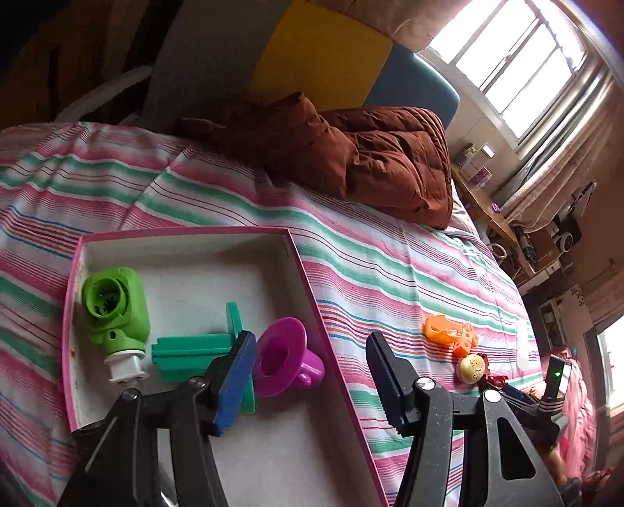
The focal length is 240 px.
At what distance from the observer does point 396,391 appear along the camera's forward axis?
7.5cm

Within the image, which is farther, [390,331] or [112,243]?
[390,331]

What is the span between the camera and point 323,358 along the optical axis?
0.173 metres

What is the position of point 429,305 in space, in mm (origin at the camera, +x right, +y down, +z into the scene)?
(169, 46, 309)

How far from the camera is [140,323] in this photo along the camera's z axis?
0.394ft

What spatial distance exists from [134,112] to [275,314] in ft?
3.101

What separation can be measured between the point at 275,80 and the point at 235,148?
54.8 centimetres

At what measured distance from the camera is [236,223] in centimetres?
23.5

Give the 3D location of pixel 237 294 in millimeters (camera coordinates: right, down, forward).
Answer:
(-60, 18, 191)

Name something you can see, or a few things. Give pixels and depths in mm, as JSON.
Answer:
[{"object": "pink-rimmed white tray", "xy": [187, 234], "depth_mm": 174}, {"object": "brown quilt", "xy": [371, 164], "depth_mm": 321}, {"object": "teal spool", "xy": [195, 351], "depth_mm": 122}]

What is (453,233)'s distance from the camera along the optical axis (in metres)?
0.502

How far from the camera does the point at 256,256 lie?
21.4 cm

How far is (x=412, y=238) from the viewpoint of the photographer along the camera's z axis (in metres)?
0.378

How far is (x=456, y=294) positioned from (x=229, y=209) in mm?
383

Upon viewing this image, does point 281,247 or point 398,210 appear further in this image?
point 398,210

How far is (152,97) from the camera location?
0.530 meters

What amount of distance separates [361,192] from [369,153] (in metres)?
0.102

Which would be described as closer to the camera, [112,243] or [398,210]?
[112,243]
